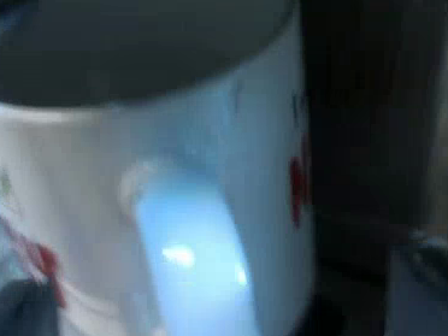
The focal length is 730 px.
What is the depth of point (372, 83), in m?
0.202
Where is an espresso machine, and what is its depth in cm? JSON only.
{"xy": [447, 236], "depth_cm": 22.0}
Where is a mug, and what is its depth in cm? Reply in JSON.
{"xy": [134, 122], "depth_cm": 13.7}
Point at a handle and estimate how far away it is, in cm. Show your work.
Location: (195, 257)
Edges: (158, 302), (249, 280)
Apparent span = sqrt((249 - 158)^2 + (302 - 280)^2) = 94 px
Actual span: about 1.6 cm
Distance = focal length * actual span / apparent span = 730 * 1.6 / 94 = 12.4 cm
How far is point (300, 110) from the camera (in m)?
0.166
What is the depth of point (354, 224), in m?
0.231
